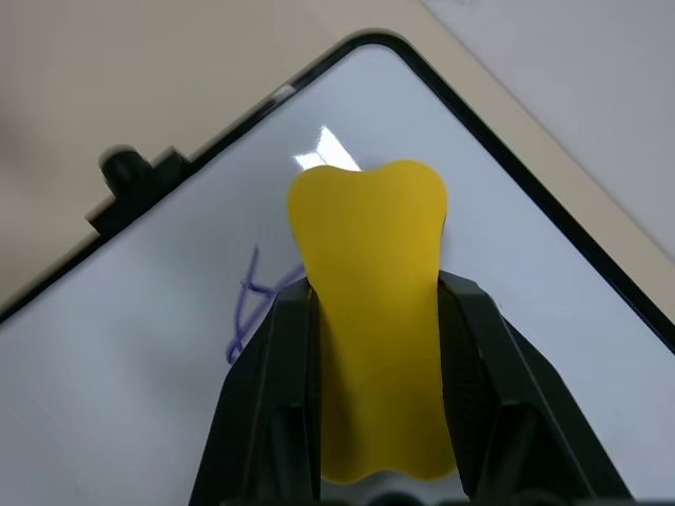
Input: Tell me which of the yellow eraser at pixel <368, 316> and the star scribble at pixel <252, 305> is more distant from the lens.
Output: Of the two, the yellow eraser at pixel <368, 316> and the star scribble at pixel <252, 305>, the farther is the star scribble.
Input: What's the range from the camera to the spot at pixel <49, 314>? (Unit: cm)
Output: The depth of the spot at pixel <49, 314> is 12.4 centimetres.
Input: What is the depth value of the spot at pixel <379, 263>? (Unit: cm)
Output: The camera is separated from the spot at pixel <379, 263> by 9.2 centimetres.
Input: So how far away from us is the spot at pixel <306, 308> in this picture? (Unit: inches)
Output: Relative to the camera, the spot at pixel <306, 308> sits at a depth of 3.3 inches.
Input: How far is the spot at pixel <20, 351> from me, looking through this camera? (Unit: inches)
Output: From where the picture was taken, the spot at pixel <20, 351> is about 4.9 inches away.
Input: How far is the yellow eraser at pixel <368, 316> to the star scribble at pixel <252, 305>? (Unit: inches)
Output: The distance of the yellow eraser at pixel <368, 316> from the star scribble at pixel <252, 305> is about 1.6 inches.
